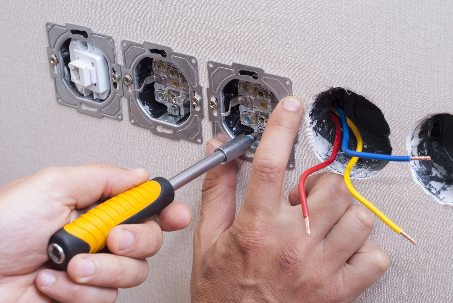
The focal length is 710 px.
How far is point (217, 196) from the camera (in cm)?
62.1
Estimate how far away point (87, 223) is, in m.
0.52
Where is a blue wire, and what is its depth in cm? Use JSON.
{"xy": [362, 153], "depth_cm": 53.1}
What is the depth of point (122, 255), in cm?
54.6
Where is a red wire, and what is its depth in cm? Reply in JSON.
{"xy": [319, 166], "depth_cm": 56.3}
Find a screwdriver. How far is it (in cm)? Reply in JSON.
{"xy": [134, 205], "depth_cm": 53.9}
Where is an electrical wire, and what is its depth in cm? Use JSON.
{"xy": [355, 191], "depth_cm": 52.4}
